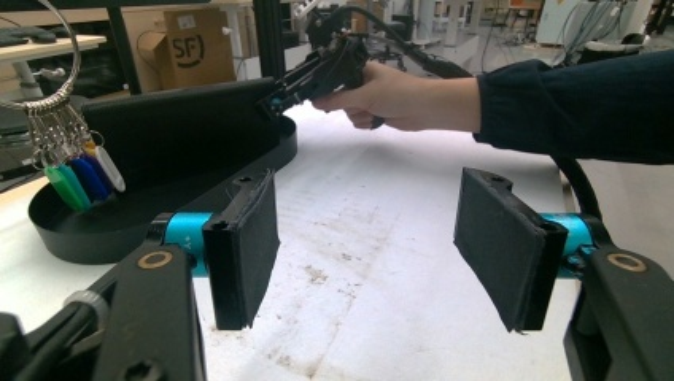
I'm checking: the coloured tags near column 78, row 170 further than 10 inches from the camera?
yes
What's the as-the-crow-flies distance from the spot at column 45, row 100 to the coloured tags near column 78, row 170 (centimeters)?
My estimate is 6.1 centimeters.
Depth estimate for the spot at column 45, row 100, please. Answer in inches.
It's about 10.8 inches away.
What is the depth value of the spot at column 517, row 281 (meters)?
Close to 0.078 meters.
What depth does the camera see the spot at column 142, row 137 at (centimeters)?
It's about 34.6 centimeters away.
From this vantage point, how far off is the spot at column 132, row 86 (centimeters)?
It's about 36.1 centimeters away.
